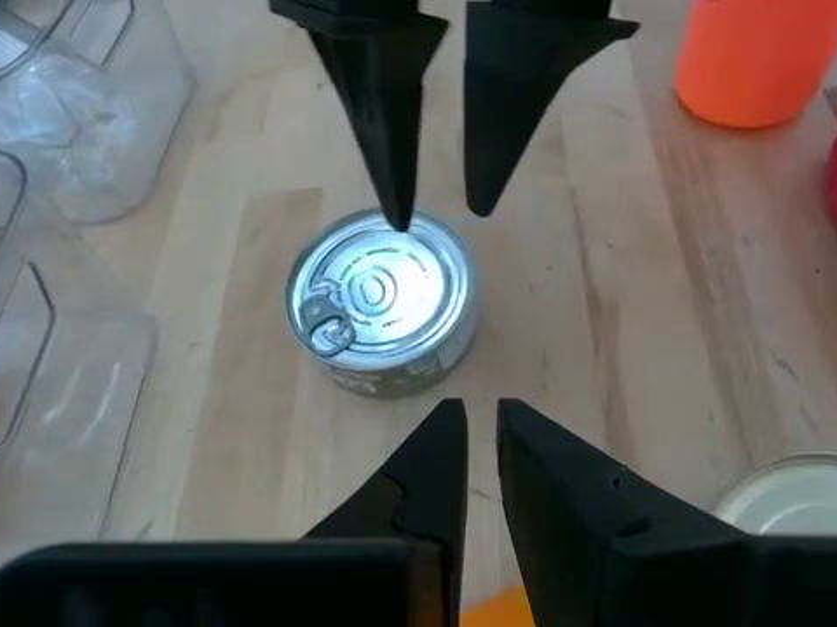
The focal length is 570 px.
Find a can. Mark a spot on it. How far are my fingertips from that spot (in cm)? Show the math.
Where the fingertips would meet: pixel (476, 417), depth ≈ 11.0 cm
Can: pixel (382, 295), depth ≈ 24.2 cm
Forward = object depth - fingertip depth = 24.2 - 11.0 = 13.2 cm
Right of the fingertips ≈ -2.8 cm
Down from the fingertips ≈ -2.9 cm
Straight-line distance = √(forward² + right² + down²) = √(13.2² + (-2.8)² + (-2.9)²) = 13.8 cm
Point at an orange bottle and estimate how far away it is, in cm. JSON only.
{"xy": [762, 44], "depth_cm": 26.0}
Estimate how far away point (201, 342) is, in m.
0.294
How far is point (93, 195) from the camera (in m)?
0.339
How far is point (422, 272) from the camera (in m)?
0.243
